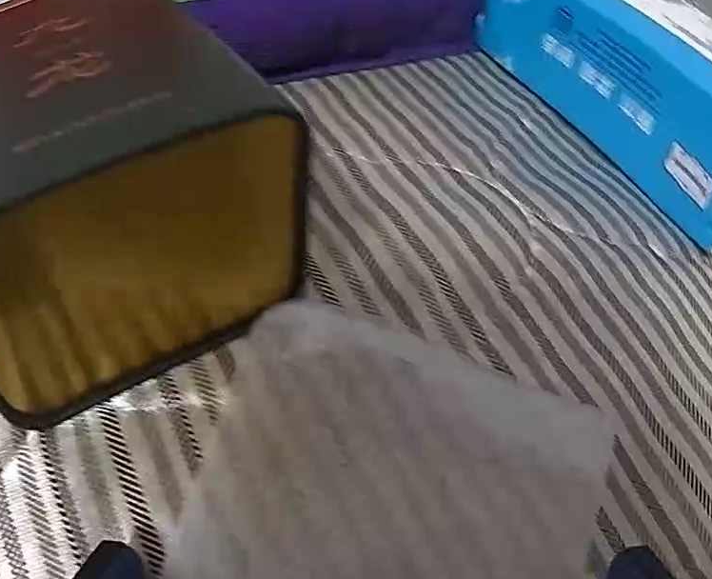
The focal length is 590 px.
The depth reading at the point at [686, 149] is 17.7 cm.
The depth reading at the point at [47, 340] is 10.8 cm.
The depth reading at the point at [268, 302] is 14.6 cm.
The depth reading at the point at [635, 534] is 12.0 cm.
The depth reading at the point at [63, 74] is 11.1 cm.
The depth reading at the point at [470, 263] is 17.1 cm.
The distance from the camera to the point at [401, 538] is 11.6 cm.
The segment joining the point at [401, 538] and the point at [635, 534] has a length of 5.8 cm.
